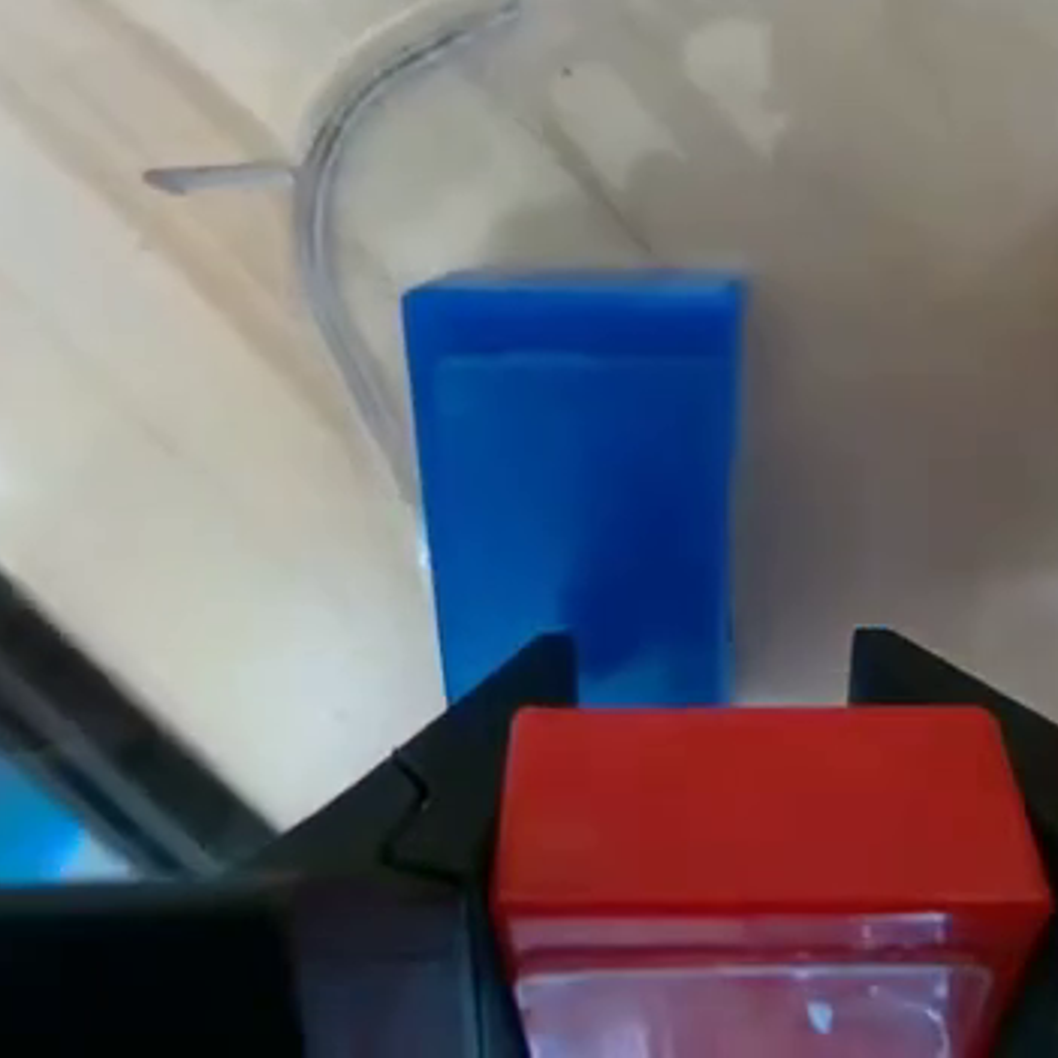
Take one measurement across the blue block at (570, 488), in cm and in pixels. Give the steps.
Physical span ≈ 3.4 cm
Edges: (420, 488), (730, 488)
Apparent span = 730 − 420 = 310 px
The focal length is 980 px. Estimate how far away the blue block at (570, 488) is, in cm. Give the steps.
Distance = focal length × physical span ÷ apparent span = 980 × 3.4 ÷ 310 = 10.7 cm
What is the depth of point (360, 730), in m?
0.156
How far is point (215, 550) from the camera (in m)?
0.148
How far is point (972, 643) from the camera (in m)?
0.124
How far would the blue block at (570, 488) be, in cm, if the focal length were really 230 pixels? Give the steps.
Distance = focal length × physical span ÷ apparent span = 230 × 3.4 ÷ 310 = 2.5 cm
